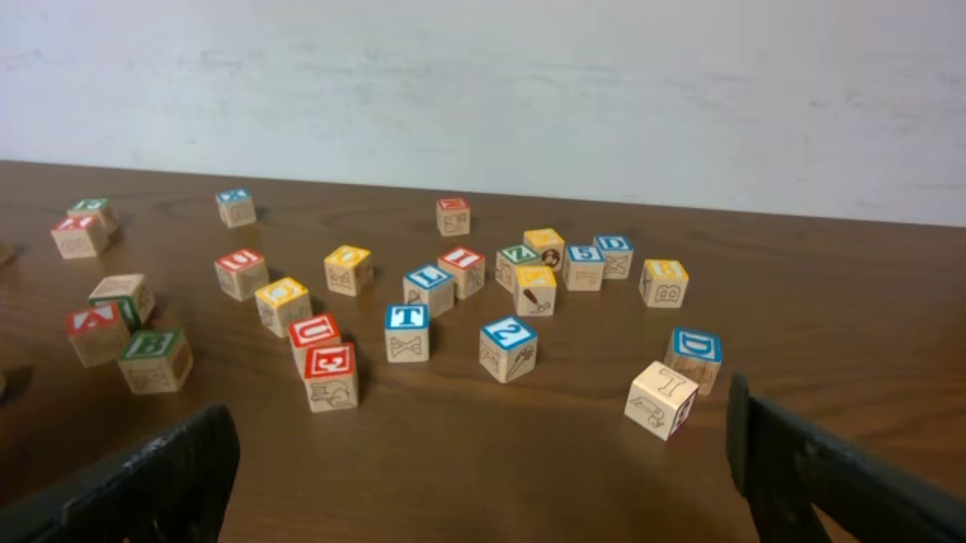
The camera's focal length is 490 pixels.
1. If you push the block at column 661, row 389 toward the centre of the photo, on which side of it are you, left or right?
right
2. Suppose the block at column 661, row 389 is rotated so it points at the red-faced cube at column 461, row 263. Does it then point left or right in the camera's view?
left
